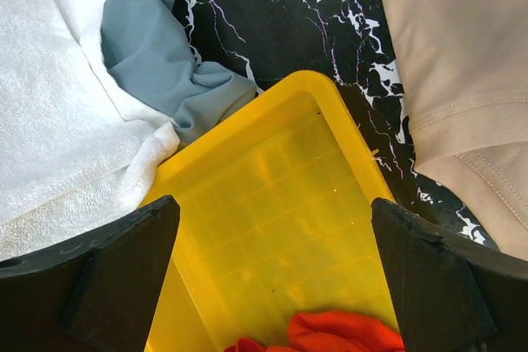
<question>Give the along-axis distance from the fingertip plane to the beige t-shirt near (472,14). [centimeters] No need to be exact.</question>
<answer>12 cm</answer>
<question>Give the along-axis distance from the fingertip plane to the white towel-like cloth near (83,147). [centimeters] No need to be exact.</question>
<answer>9 cm</answer>
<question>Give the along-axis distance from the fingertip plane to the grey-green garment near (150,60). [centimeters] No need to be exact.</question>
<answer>14 cm</answer>
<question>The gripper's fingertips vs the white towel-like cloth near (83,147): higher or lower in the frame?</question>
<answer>lower</answer>
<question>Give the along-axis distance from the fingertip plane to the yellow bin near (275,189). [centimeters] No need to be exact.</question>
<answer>8 cm</answer>
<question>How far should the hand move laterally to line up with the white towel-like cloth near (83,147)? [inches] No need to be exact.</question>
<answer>left by 6 in</answer>
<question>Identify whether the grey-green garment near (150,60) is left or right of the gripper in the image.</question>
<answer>left</answer>
